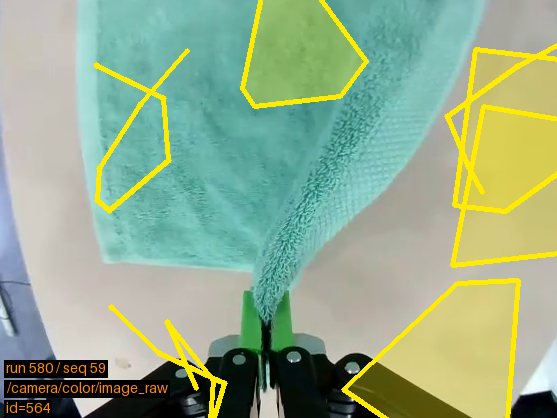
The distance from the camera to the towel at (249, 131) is 10.0 inches.
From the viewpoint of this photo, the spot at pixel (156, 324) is 13.0 inches away.
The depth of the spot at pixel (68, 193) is 11.1 inches.
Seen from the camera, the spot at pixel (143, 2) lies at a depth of 8.6 inches.
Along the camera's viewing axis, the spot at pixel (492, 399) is 14.1 inches out.
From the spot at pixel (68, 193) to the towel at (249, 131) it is 6.7 inches.
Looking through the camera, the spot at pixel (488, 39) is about 8.5 inches away.
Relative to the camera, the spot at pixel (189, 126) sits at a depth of 10.0 inches.
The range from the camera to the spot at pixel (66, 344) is 14.0 inches.
